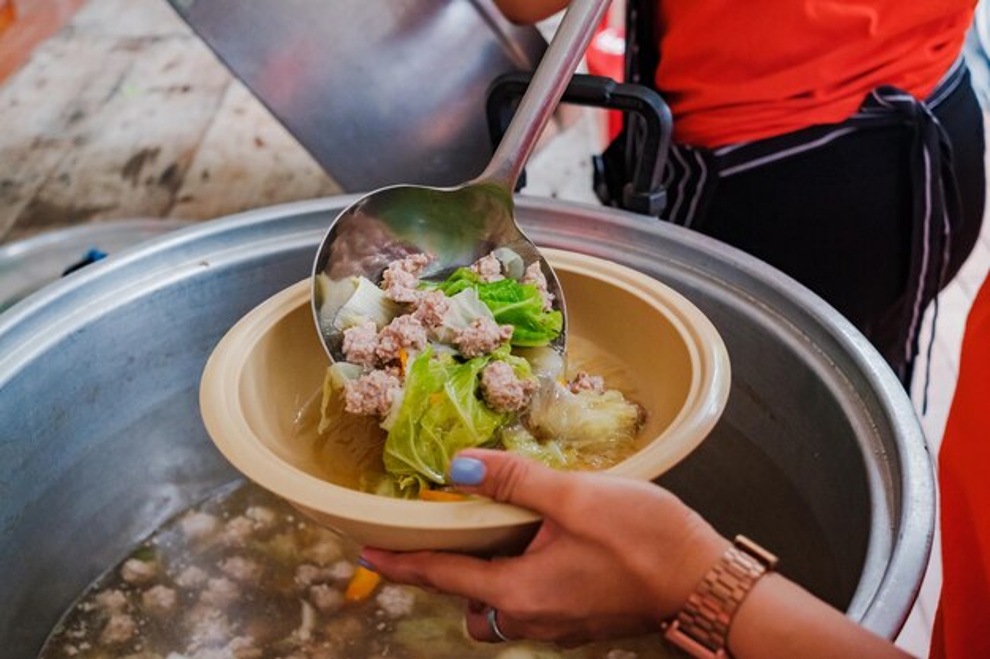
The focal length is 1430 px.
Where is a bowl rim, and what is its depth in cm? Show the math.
Location: (470, 509)
Edges: (214, 443), (726, 376)
Size in the image = sqrt((726 - 214)^2 + (443 - 376)^2) = 516 px
True size: about 19.9 cm
Depth = focal length * true size / size in the image = 1430 * 19.9 / 516 = 55.1 cm
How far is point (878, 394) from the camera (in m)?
0.58
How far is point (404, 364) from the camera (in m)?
0.57
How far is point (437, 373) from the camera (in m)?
0.56
